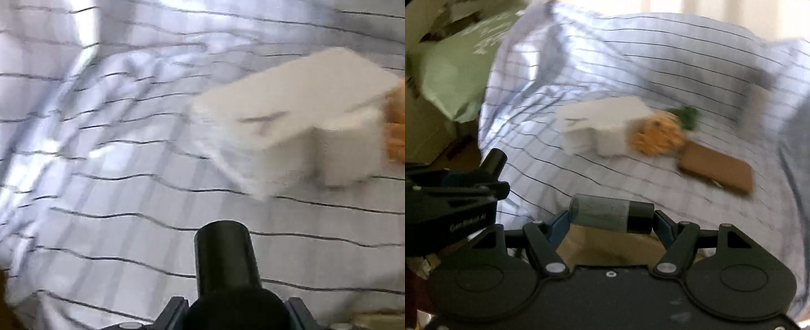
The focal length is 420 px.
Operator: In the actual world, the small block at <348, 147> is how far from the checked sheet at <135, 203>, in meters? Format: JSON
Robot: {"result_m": 0.173}
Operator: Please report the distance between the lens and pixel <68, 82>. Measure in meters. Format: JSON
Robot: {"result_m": 0.390}
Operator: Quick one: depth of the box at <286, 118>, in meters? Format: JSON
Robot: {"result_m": 0.313}
